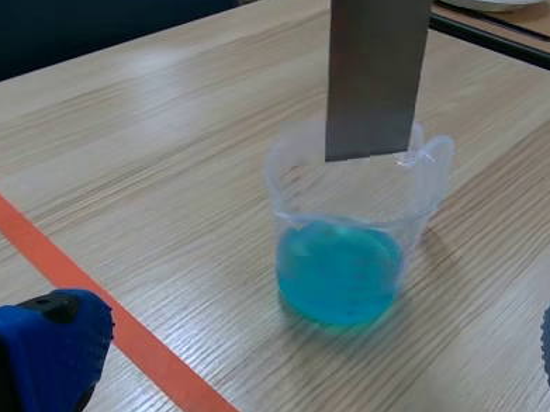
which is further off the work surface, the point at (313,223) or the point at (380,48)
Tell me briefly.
It's the point at (380,48).
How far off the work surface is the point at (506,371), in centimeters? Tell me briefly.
It's 0.0 centimeters up.
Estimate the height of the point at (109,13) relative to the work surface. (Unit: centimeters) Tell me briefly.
Its height is 2.0 centimeters.
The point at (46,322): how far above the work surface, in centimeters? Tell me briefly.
It's 18.0 centimeters up.
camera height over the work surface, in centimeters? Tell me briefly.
The camera is at 24.9 centimeters.
